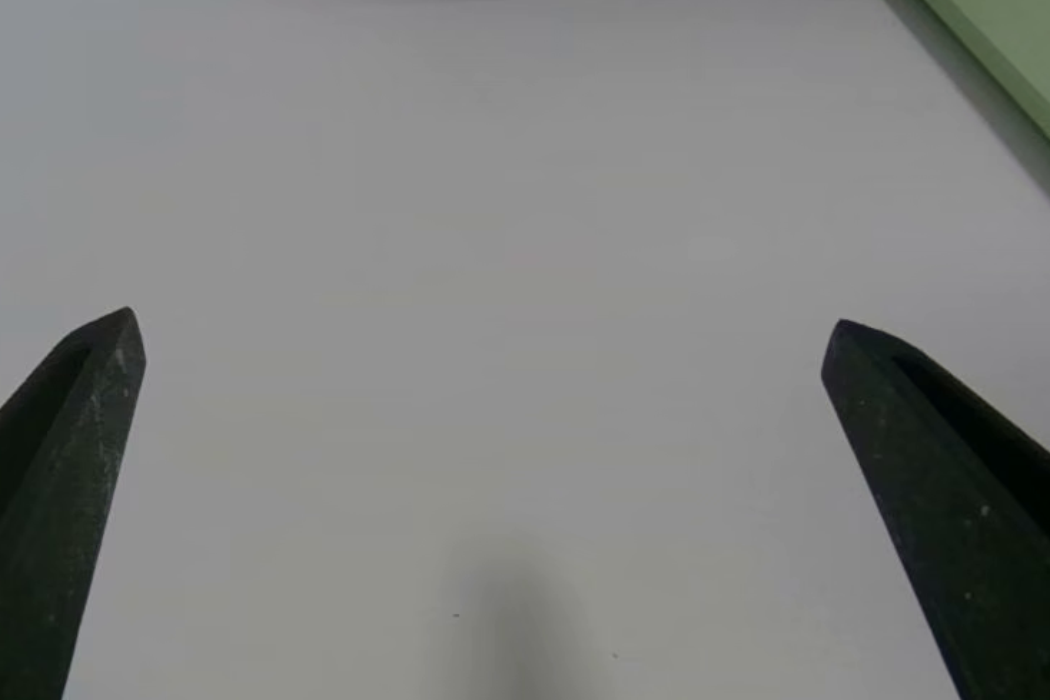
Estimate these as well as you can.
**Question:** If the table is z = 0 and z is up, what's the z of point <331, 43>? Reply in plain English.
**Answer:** It's 0.0in up.

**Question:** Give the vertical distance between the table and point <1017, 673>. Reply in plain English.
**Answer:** It's 3.7in up.

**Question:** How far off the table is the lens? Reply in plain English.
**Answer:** The camera is at 6.9in.

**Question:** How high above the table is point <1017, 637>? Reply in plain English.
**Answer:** Its height is 3.8in.

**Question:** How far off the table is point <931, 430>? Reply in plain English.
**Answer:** It's 3.9in up.

